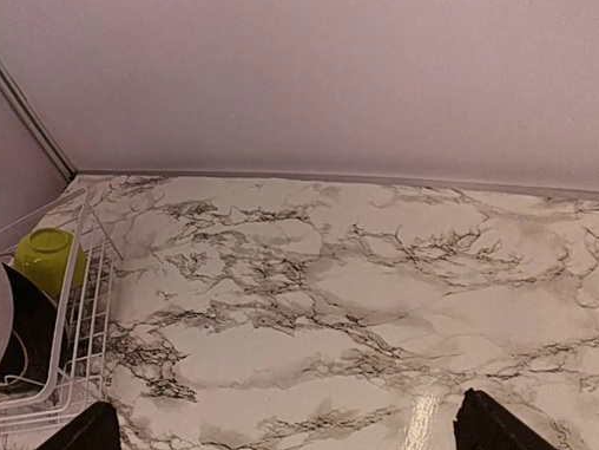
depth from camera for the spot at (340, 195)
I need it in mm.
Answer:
519
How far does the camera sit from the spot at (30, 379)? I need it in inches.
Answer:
13.8
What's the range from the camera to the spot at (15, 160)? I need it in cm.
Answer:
71.6
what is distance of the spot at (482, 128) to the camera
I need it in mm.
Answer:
425
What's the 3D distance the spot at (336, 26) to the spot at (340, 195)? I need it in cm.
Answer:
21.2
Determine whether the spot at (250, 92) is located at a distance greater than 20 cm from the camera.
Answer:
Yes
